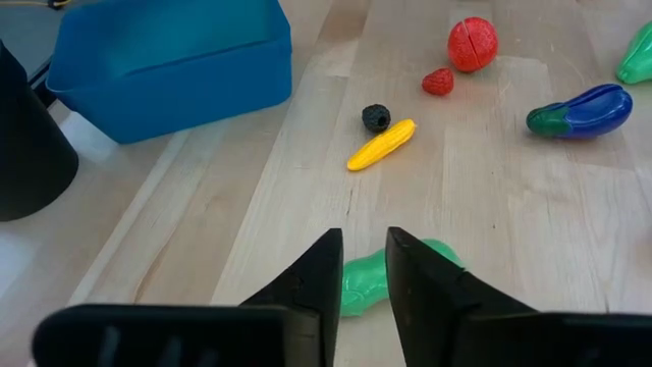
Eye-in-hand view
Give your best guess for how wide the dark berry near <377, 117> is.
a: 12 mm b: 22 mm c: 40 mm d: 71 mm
b
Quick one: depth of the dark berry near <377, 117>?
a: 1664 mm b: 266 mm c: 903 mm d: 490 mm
b
